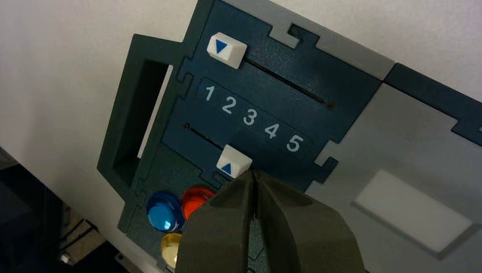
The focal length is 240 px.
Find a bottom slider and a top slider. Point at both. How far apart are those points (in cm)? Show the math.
Bottom slider: pixel (233, 161), depth ~ 14.6 cm
Top slider: pixel (226, 50), depth ~ 12.4 cm
Gap in the image plane ~ 5.9 cm
Depth gap = 14.6 - 12.4 = 2.2 cm
Total distance = sqrt(gap in the image plane**2 + depth gap**2) = sqrt(5.9**2 + 2.2**2) = 6.3 cm
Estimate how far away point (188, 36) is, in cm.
14.6
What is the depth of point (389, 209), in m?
0.130
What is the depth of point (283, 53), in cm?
12.9
